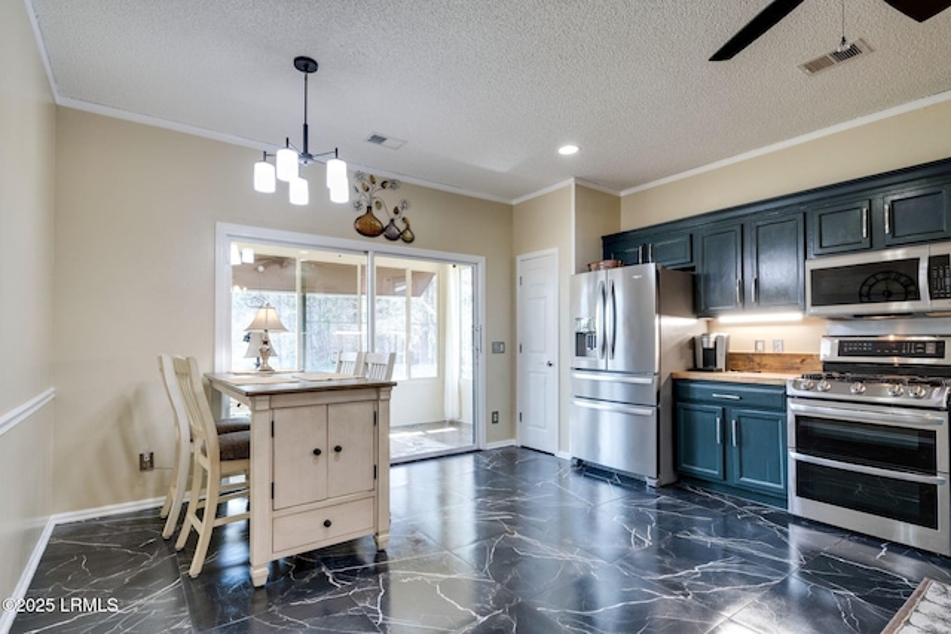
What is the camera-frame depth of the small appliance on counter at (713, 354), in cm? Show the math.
Opposite edges: (711, 332), (711, 371)
Actual size across the line of sight ~ 31.8 cm
Size in the image = 371 - 332 = 39 px
Focal length ~ 500 px
Distance from the camera = focal length * actual size / size in the image = 500 * 31.8 / 39 = 407.7 cm
